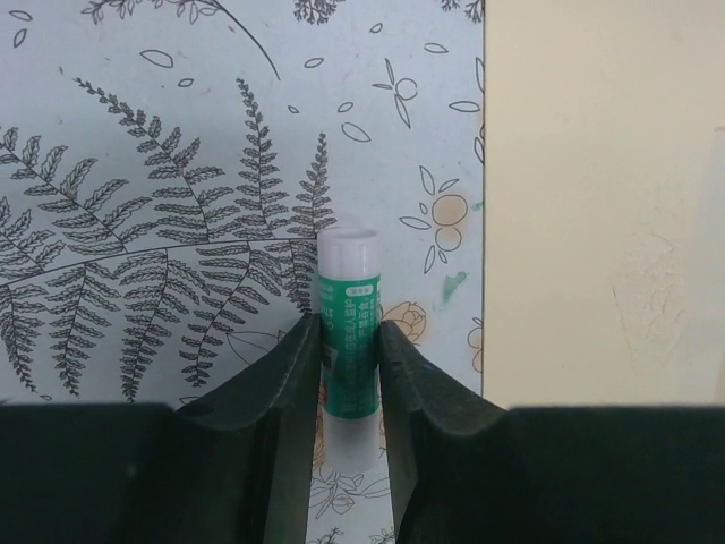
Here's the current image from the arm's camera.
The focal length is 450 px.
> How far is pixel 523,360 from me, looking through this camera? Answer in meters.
The depth is 0.175 meters.
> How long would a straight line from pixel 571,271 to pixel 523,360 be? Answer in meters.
Approximately 0.039 meters.
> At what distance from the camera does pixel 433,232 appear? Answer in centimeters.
15.3 centimeters from the camera.
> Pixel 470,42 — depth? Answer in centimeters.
Estimated at 13.7 centimeters.
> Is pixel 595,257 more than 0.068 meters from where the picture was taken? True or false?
True.
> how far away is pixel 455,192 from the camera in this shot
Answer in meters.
0.150 meters from the camera.
